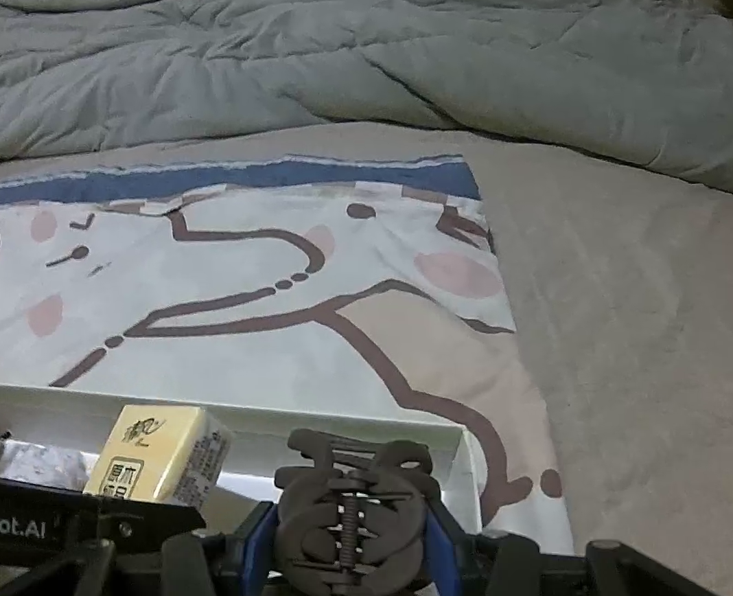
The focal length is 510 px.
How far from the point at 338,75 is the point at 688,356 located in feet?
1.62

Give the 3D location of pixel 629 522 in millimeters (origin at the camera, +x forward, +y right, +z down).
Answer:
(246, 153, 122)

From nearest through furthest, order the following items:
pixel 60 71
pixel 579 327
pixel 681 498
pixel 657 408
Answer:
pixel 681 498, pixel 657 408, pixel 579 327, pixel 60 71

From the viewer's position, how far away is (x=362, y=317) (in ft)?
1.06

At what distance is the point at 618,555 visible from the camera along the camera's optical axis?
0.08 m

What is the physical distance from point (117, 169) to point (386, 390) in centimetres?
42.9

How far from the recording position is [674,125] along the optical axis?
602 millimetres

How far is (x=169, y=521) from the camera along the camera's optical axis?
0.422 ft

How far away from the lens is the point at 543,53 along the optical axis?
0.63 metres

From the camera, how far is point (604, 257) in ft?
1.44

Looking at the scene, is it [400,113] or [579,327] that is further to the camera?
[400,113]

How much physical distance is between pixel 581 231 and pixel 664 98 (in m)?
0.34

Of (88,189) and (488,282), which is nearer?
(488,282)

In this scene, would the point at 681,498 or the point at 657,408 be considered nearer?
the point at 681,498

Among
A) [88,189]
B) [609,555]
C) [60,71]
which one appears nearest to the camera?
[609,555]

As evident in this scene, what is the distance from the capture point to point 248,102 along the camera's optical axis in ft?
1.96

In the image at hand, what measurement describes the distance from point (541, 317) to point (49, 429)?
335 mm

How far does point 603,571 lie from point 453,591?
0.102 ft

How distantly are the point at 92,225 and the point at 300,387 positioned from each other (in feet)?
0.91

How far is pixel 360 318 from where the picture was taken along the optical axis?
32.2 centimetres

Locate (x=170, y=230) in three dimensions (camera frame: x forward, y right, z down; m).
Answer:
(0.407, -0.163, -0.061)

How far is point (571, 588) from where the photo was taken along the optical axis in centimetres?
7.7

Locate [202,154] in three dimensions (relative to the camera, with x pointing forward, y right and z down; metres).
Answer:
(0.558, -0.186, -0.171)
